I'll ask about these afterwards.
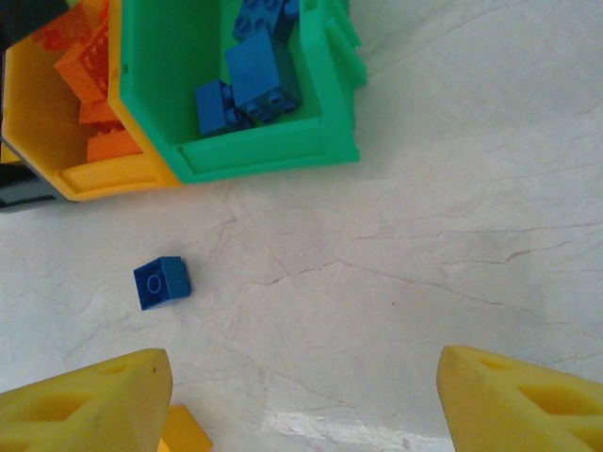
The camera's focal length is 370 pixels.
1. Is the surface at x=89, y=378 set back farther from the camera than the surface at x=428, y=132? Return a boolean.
False
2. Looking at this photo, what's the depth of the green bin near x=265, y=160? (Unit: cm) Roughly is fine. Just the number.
21
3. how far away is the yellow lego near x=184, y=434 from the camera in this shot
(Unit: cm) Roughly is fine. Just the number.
25
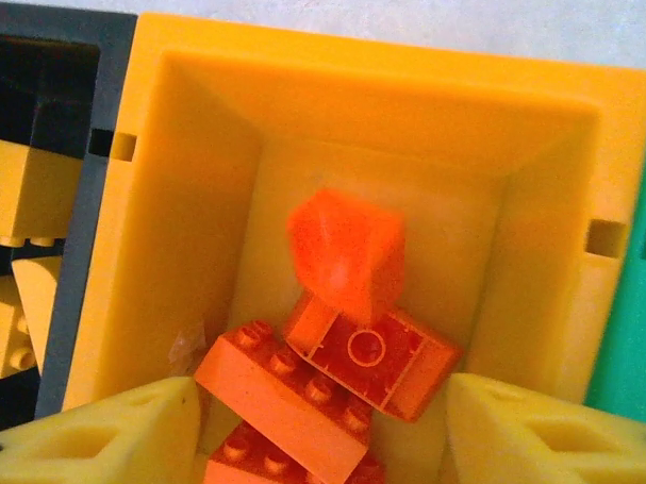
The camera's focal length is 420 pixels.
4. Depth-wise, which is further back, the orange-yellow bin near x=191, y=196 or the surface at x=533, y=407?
orange-yellow bin near x=191, y=196
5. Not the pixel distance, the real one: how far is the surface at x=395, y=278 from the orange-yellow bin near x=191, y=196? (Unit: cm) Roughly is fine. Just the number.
7
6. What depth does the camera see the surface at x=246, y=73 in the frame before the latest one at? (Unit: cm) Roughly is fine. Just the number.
22
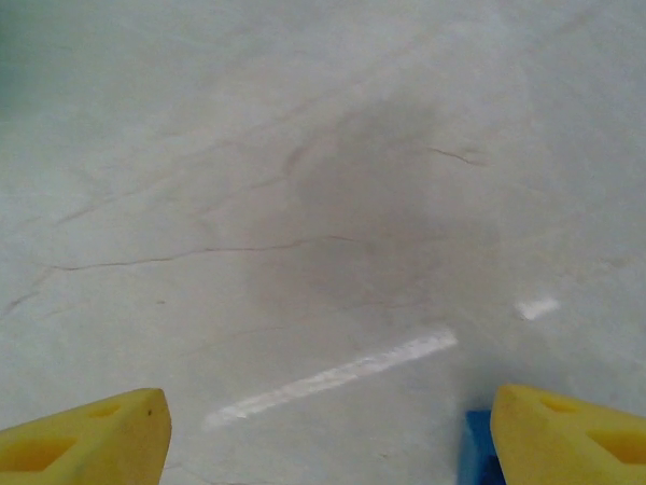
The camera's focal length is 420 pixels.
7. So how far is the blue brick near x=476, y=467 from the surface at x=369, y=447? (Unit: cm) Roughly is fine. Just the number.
4
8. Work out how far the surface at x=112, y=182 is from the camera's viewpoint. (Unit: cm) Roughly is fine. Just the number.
14
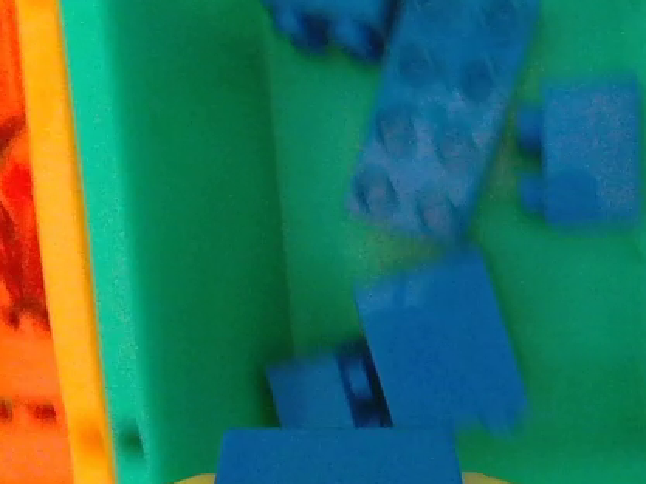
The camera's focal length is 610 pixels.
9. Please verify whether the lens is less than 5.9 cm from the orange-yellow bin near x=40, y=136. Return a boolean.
False
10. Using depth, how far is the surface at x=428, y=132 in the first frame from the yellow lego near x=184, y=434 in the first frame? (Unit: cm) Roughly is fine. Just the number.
25
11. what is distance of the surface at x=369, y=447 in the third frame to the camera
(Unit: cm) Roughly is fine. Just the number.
15
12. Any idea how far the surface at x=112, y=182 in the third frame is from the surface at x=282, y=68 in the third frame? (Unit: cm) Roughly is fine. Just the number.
7
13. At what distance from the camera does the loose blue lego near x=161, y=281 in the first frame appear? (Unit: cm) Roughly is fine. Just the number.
26
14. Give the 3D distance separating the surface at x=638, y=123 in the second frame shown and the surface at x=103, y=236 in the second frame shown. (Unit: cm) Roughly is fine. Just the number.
12
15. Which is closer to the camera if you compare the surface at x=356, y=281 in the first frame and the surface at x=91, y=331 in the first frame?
surface at x=356, y=281 in the first frame
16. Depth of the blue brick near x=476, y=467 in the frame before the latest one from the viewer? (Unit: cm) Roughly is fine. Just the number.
13
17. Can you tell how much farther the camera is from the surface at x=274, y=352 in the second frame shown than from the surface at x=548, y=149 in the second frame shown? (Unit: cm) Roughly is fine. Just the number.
4
